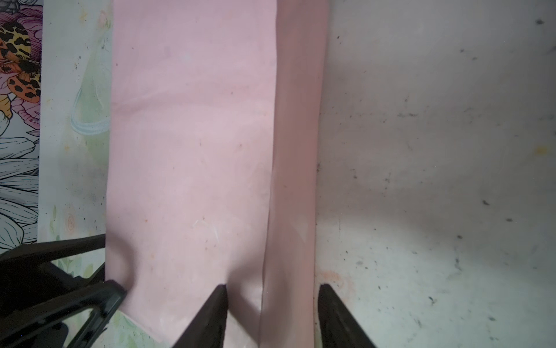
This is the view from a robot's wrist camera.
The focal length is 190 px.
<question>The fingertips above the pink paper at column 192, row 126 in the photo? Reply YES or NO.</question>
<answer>NO.</answer>
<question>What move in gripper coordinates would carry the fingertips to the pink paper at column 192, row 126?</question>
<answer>Left: 4.0 centimeters, then up: 6.8 centimeters, then forward: 3.9 centimeters.</answer>
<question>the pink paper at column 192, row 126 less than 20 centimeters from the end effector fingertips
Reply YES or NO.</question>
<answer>YES.</answer>
